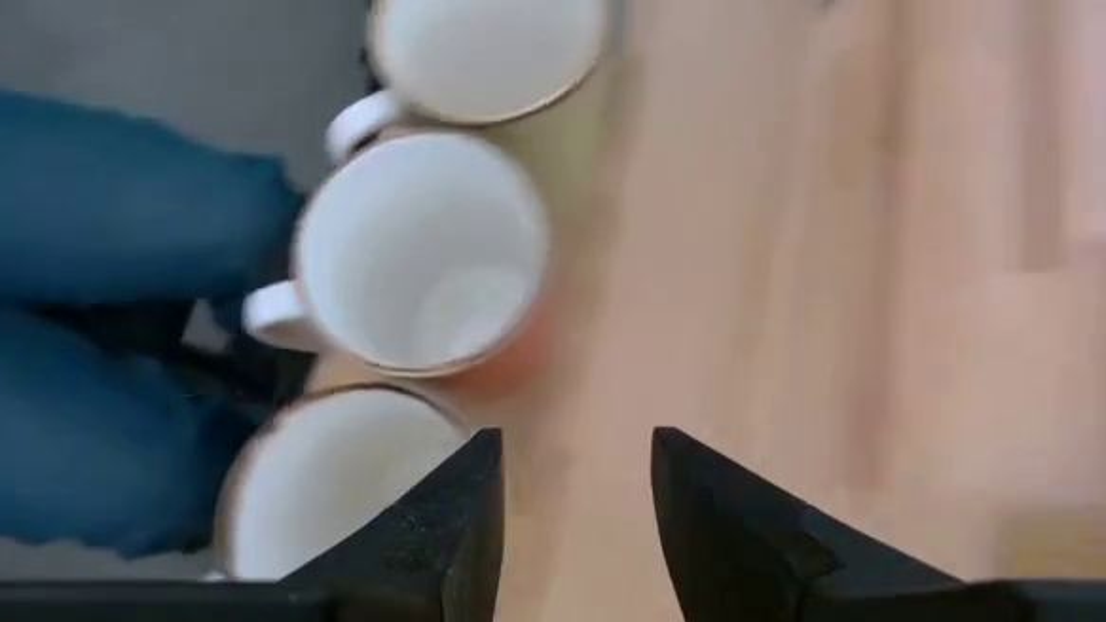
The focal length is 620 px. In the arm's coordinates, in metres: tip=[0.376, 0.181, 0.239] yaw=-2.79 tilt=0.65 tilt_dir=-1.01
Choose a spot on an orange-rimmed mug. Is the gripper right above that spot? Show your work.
Orange-rimmed mug: at (414, 291)
Going straight down, the gripper lands at: (612, 497)
Error right in the picture ≈ -0.062 m
Error up in the picture ≈ 0.064 m
Picture right, in the arm's axes = (cos(yaw), sin(yaw)) = (cos(-2.79), sin(-2.79)) = (-0.939, -0.344)
Picture up, in the arm's axes = (-sin(yaw), cos(yaw)) = (0.344, -0.939)
Move = error right × picture right + error up × picture up = -0.062 × (-0.939, -0.344) + 0.064 × (0.344, -0.939) = (0.080, -0.039) m
Target = tip + move = (0.376, 0.181) + (0.080, -0.039) = (0.456, 0.142) m
Length of the move = √(0.080² + (-0.039)²) = 0.089 m
Lined up (within 0.02 m)? 0.089 ≥ 0.02, so no
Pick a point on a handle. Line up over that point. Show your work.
Handle: at (376, 110)
Going straight down, the gripper lands at: (612, 497)
Error right in the picture ≈ -0.086 m
Error up in the picture ≈ 0.146 m
Picture right, in the arm's axes = (cos(yaw), sin(yaw)) = (cos(-2.79), sin(-2.79)) = (-0.939, -0.344)
Picture up, in the arm's axes = (-sin(yaw), cos(yaw)) = (0.344, -0.939)
Move = error right × picture right + error up × picture up = -0.086 × (-0.939, -0.344) + 0.146 × (0.344, -0.939) = (0.131, -0.108) m
Target = tip + move = (0.376, 0.181) + (0.131, -0.108) = (0.507, 0.073) m
Length of the move = √(0.131² + (-0.108)²) = 0.170 m
Lined up before moving (within 0.02 m)? 0.170 ≥ 0.02, so no
